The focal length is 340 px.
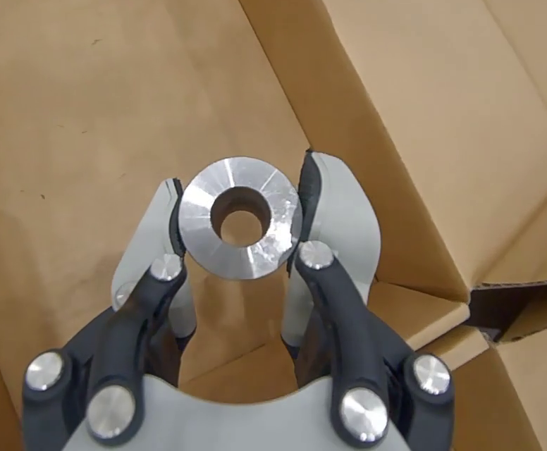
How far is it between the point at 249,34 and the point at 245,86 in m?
0.036

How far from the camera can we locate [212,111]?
19.4cm

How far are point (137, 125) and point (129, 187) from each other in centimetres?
3.7

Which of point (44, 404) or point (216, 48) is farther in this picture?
point (216, 48)

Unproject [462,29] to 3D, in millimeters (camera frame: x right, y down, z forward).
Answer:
(122, -126, 206)

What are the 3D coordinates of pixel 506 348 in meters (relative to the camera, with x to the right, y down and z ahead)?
(0.093, 0.050, 0.144)

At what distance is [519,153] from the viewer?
196mm

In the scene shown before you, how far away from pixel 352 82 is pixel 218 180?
0.079 meters

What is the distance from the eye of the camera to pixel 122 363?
0.219ft

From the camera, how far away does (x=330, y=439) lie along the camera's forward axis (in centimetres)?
6.0

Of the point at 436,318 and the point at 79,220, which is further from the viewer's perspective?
the point at 79,220

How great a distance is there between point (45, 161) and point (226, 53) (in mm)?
123

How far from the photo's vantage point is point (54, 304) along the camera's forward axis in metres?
0.175

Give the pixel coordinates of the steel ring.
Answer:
(239, 263)

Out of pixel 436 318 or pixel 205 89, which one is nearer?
pixel 436 318

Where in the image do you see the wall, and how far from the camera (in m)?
(306, 55), 0.164 m

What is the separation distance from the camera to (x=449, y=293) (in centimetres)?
14.8

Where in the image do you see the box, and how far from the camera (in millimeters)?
[60, 70], 180 millimeters

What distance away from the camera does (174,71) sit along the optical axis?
191mm

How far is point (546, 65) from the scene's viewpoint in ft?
0.820
